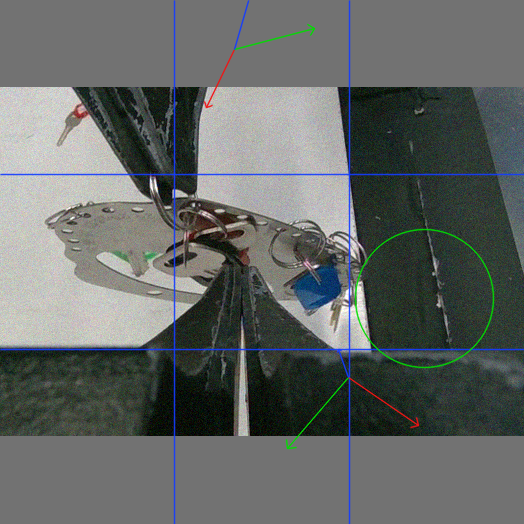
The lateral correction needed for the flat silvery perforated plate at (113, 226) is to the left.
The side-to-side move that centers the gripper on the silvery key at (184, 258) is 1 inch to the left.
